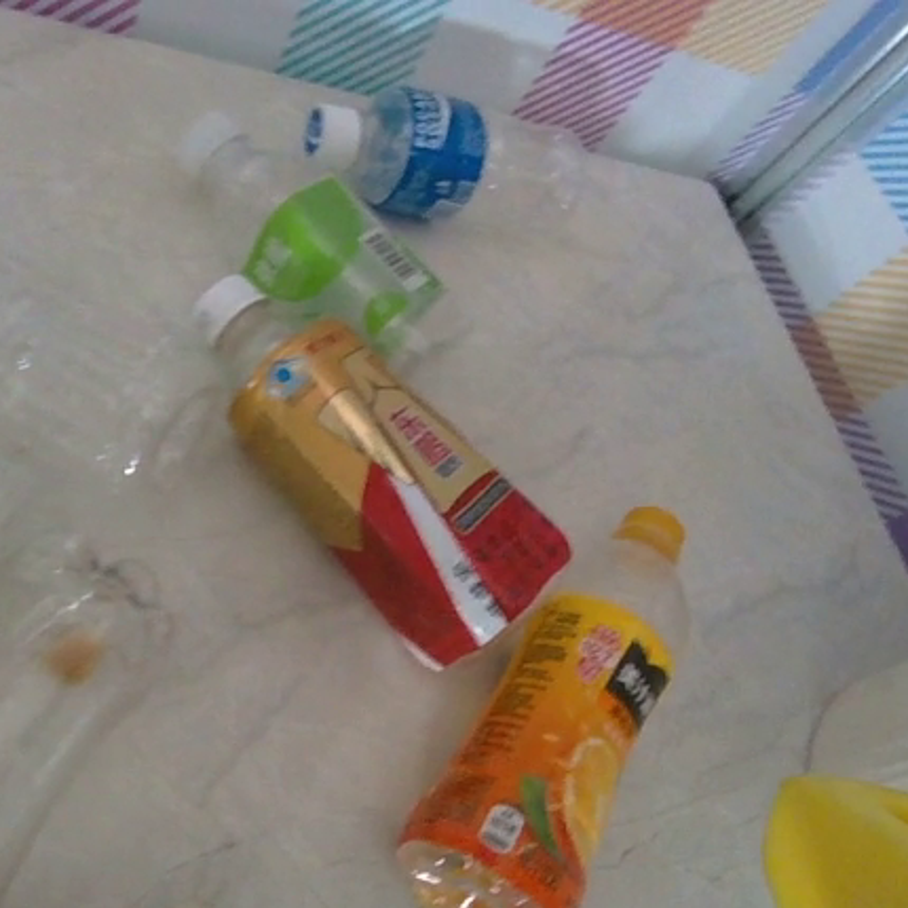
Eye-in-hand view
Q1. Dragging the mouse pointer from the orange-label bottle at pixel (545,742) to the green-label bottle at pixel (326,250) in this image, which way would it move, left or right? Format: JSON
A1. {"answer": "left"}

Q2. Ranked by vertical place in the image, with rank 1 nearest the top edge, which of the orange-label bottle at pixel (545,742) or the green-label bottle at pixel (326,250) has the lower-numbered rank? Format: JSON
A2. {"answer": "the green-label bottle"}

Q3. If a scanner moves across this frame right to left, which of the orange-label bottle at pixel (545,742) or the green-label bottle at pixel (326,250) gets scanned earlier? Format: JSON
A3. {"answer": "the orange-label bottle"}

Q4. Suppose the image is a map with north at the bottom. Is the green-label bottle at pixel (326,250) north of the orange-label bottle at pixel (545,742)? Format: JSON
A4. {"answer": "no"}

